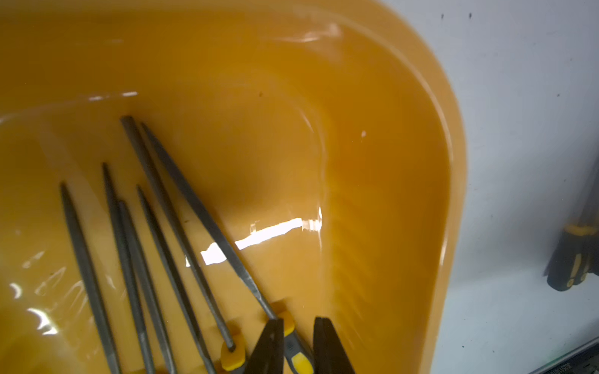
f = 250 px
### Find which of point <548, 223> and the box seen at <393, 160> lies farther from the camera.
A: the box seen at <393, 160>
B: point <548, 223>
B

### please estimate depth for point <152, 112>
A: 62 mm
B: 95 mm
B

### How far would I have to move to get from point <250, 166> to the box seen at <393, 160> in a straight line?
A: 62 mm
B: 32 mm
C: 16 mm
A

### Along the viewing direction, how far away is point <250, 166>?
A: 233 mm
B: 56 mm
C: 114 mm
D: 478 mm
C

### Quick one: depth of point <334, 183>?
A: 124 mm
B: 62 mm
A

### Hey, which is nearer the camera, point <295, 286> or point <50, 284>?
A: point <295, 286>
B: point <50, 284>
B

### What's the camera's distance to point <494, 6>?
A: 72 mm
B: 127 mm
B

